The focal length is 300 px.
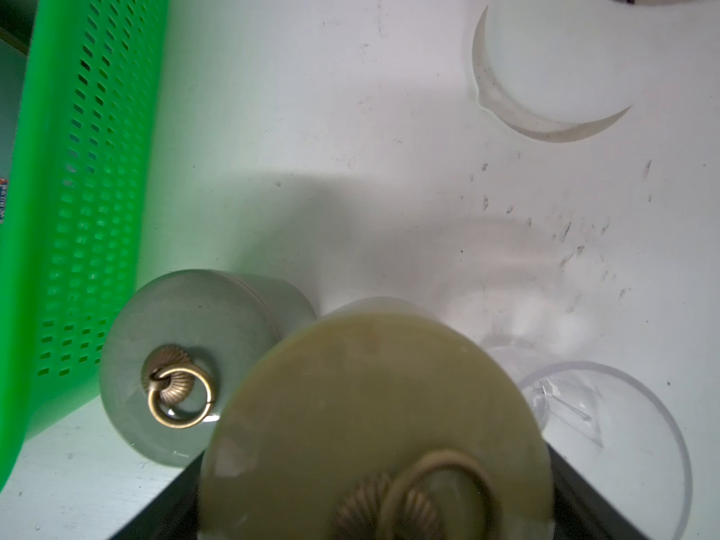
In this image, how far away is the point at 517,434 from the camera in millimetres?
62

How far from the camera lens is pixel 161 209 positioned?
22.9 centimetres

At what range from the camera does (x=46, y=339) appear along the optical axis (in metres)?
0.149

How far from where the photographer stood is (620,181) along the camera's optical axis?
0.207 meters

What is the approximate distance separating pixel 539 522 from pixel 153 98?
0.971ft

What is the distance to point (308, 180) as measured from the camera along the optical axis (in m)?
0.224

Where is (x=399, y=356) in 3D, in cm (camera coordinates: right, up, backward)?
(0.9, -1.7, -6.3)

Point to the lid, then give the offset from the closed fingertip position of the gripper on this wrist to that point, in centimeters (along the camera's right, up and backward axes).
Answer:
[372,411], offset (-0.3, 2.4, 3.5)

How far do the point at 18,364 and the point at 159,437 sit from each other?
0.061 meters

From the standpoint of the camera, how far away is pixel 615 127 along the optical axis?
21.0 cm

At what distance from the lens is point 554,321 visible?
0.672ft

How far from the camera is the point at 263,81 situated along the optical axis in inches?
9.09

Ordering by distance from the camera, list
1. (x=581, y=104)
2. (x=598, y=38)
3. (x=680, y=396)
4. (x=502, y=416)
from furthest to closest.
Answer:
(x=680, y=396) > (x=581, y=104) > (x=598, y=38) > (x=502, y=416)

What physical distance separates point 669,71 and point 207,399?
1.155ft

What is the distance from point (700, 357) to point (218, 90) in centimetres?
38.8

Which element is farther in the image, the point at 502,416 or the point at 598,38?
the point at 598,38

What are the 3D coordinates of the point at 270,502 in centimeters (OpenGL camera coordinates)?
(-1.8, -4.3, -6.2)

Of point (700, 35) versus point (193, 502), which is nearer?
point (193, 502)
